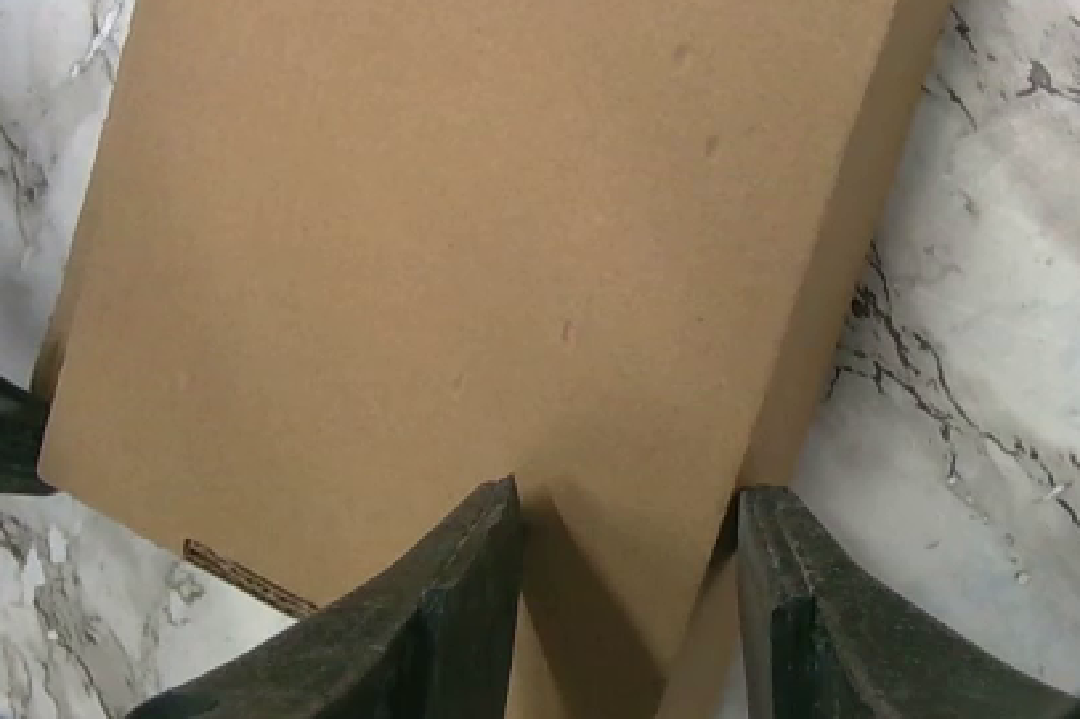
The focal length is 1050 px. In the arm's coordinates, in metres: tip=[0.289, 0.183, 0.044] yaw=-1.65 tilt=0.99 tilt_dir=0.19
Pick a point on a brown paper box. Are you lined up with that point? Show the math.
Brown paper box: pixel (526, 62)
Where the gripper would land if lowered straight down: (628, 501)
Error right in the image ≈ -0.013 m
Error up in the image ≈ 0.063 m
Image right, in the arm's axes = (cos(yaw), sin(yaw)) = (cos(-1.65), sin(-1.65)) = (-0.079, -0.997)
Image up, in the arm's axes = (-sin(yaw), cos(yaw)) = (0.997, -0.079)
Move = error right × image right + error up × image up = -0.013 × (-0.079, -0.997) + 0.063 × (0.997, -0.079) = (0.064, 0.008) m
New position = tip + move = (0.289, 0.183) + (0.064, 0.008) = (0.353, 0.191) m
Length of the move = √(0.064² + 0.008²) = 0.064 m
Lined up (within 0.02 m)? 0.064 ≥ 0.02, so no
